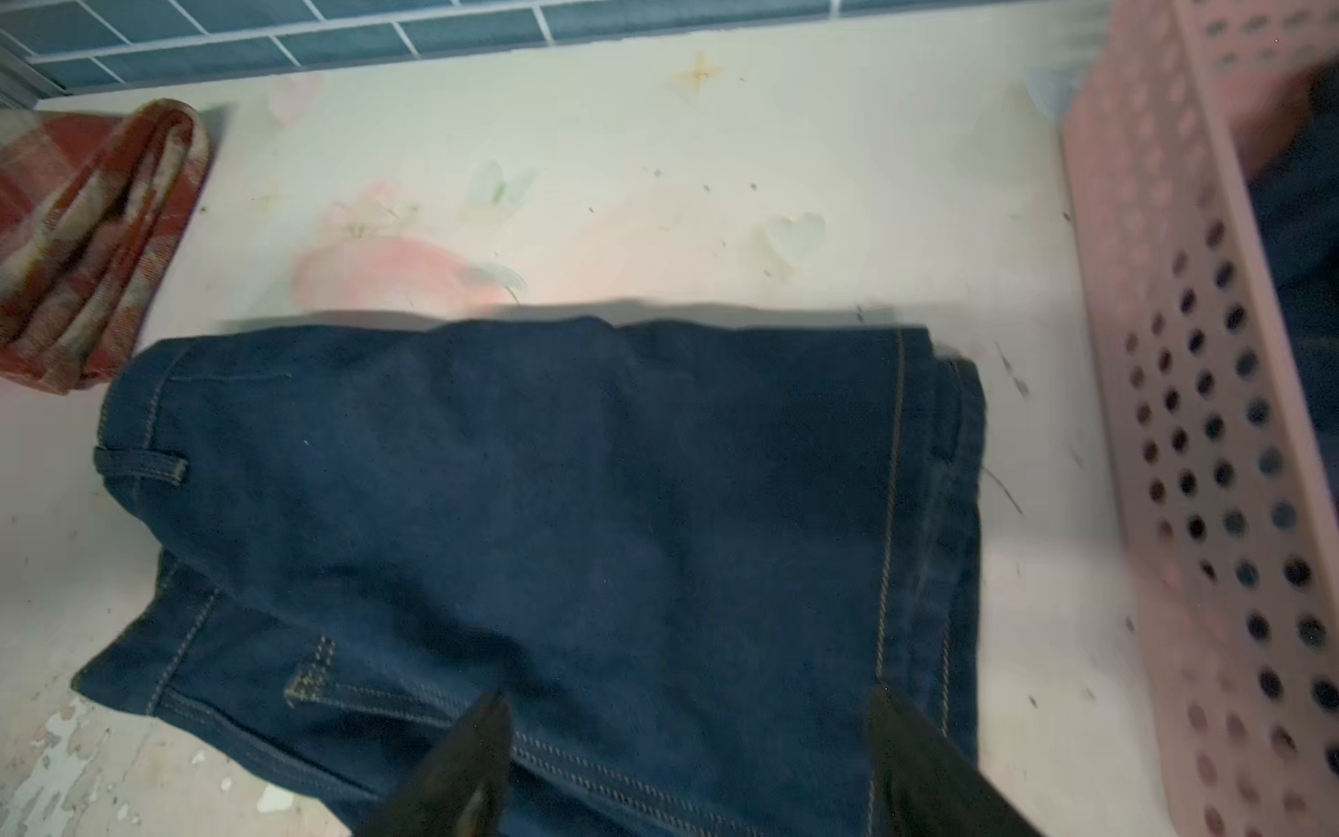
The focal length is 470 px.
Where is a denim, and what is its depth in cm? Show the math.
Location: (653, 527)
Edges: (159, 568), (977, 588)
Span in pixels = √((977 − 159)² + (588 − 568)²) = 818 px
Actual span ≈ 42.9 cm
Depth = focal length × actual span ÷ span in pixels = 470 × 42.9 ÷ 818 = 24.6 cm
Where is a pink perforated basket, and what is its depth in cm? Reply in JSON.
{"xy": [1183, 114], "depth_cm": 17.0}
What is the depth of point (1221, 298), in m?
0.15
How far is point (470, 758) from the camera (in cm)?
7.6
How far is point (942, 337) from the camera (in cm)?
24.0
